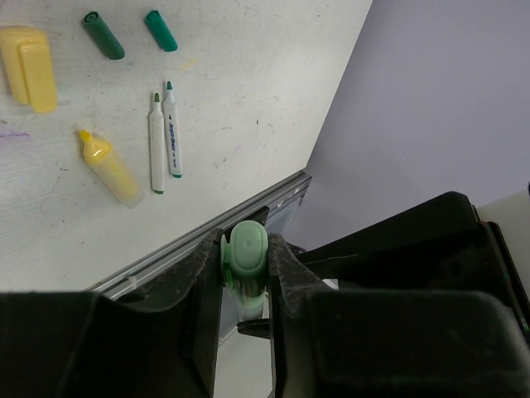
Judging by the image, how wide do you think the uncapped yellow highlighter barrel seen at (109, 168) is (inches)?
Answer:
A grasp on the uncapped yellow highlighter barrel seen at (109, 168) requires a jaw opening of about 1.0 inches.
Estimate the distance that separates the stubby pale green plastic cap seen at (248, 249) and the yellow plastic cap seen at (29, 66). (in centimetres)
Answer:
Measured point to point, the stubby pale green plastic cap seen at (248, 249) and the yellow plastic cap seen at (29, 66) are 16.5 centimetres apart.
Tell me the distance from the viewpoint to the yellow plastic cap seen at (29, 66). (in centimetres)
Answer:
The distance between the lens and the yellow plastic cap seen at (29, 66) is 18.0 centimetres.
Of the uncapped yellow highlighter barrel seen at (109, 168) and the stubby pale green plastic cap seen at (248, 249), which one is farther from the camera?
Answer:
Of the stubby pale green plastic cap seen at (248, 249) and the uncapped yellow highlighter barrel seen at (109, 168), the more remote from the camera is the uncapped yellow highlighter barrel.
